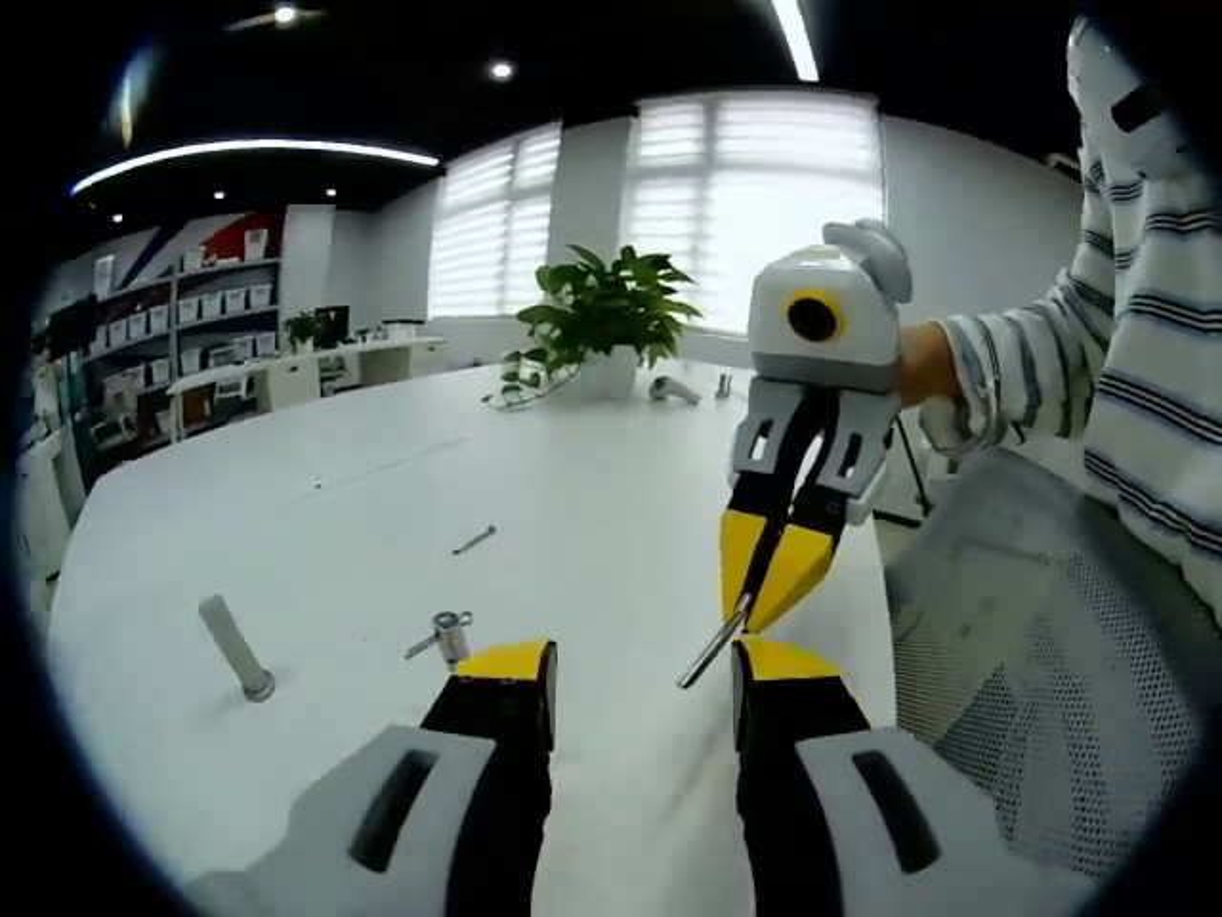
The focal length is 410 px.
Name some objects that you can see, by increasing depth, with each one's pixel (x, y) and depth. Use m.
- small metal cylinder: [449, 627]; 0.152 m
- green potted plant: [596, 319]; 0.823 m
- white window blind: [728, 186]; 2.090 m
- white desk: [380, 362]; 3.009 m
- white window blind: [489, 237]; 3.066 m

